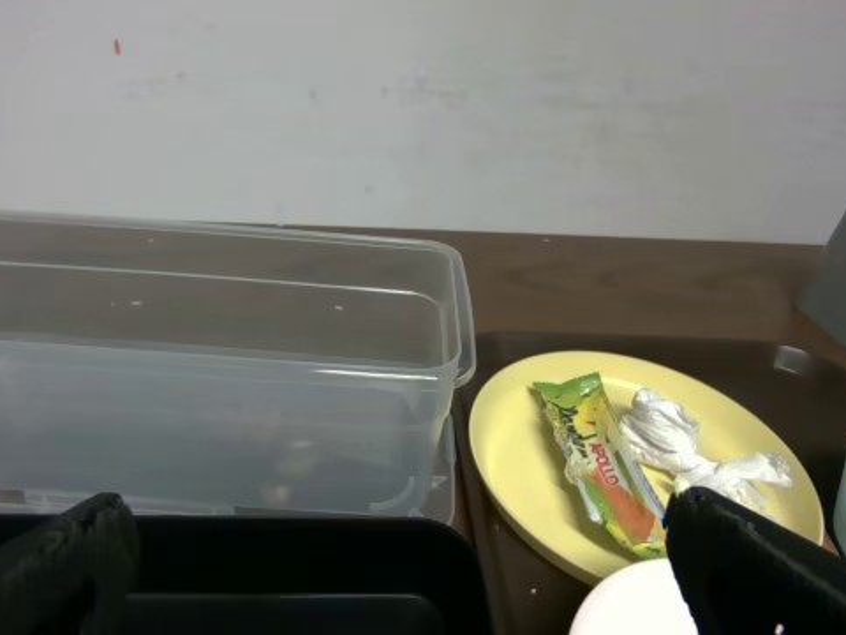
1. After a pan to centre the snack wrapper that stops halfway, on which side of centre does the snack wrapper remain, right or left?
Right.
2. Starting at the middle of the photo, does the path to the snack wrapper head towards or away from the left border?
Away from.
